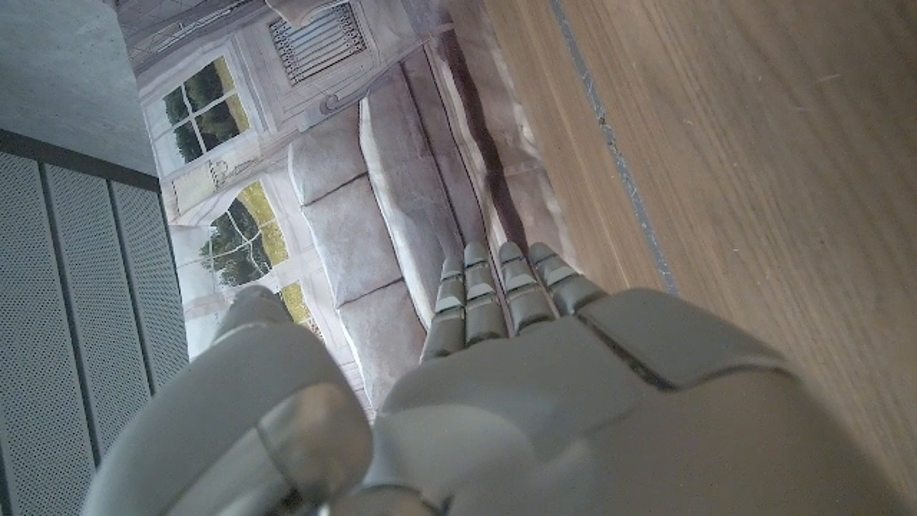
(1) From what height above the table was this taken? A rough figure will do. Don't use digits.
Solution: fifteen centimetres
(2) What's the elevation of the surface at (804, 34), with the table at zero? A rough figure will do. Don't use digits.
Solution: zero centimetres
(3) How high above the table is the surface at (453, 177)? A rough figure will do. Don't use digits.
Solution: sixteen centimetres
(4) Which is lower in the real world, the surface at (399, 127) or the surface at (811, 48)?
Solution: the surface at (811, 48)
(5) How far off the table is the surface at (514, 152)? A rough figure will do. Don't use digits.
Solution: four centimetres
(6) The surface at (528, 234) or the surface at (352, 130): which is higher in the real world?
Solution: the surface at (352, 130)
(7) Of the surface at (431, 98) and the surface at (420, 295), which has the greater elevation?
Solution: the surface at (420, 295)
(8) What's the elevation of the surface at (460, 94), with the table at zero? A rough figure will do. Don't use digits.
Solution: ten centimetres
